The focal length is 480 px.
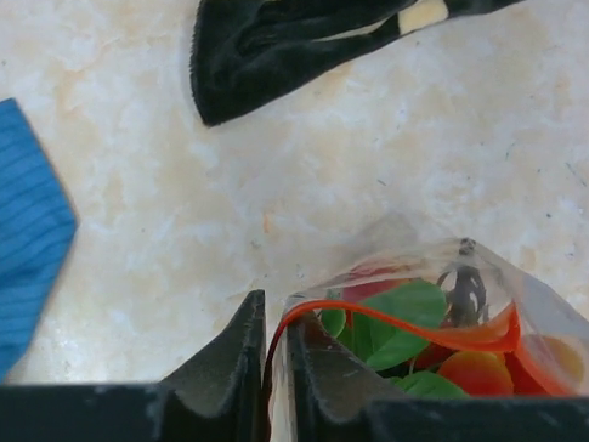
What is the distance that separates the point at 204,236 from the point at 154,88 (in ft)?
0.38

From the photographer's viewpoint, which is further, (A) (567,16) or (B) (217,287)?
(A) (567,16)

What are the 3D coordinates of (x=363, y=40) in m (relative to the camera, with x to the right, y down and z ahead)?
(0.050, -0.131, 0.355)

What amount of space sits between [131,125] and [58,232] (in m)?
0.09

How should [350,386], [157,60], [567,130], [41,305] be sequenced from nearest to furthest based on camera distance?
[350,386] → [41,305] → [157,60] → [567,130]

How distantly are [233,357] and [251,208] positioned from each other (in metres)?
0.26

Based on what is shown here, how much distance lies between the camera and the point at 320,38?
34.8 cm

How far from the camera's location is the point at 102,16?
1.152 ft

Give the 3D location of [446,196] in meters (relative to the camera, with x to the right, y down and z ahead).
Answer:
(0.114, -0.019, 0.365)

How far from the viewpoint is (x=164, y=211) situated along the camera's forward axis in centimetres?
34.6

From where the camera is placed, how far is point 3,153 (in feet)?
1.09

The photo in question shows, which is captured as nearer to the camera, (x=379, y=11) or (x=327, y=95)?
(x=379, y=11)

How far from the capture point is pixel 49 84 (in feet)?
1.13

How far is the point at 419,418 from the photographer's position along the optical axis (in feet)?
0.11

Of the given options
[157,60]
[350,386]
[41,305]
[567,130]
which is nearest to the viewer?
[350,386]

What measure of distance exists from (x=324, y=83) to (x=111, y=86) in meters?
0.16

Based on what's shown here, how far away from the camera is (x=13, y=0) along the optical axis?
346 mm

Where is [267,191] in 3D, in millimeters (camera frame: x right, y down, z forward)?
(-20, -22, 353)

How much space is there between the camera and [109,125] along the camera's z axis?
1.137ft

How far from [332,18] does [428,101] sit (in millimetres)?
95

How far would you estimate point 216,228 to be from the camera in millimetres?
348

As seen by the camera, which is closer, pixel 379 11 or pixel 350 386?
pixel 350 386

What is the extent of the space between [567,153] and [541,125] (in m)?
0.03
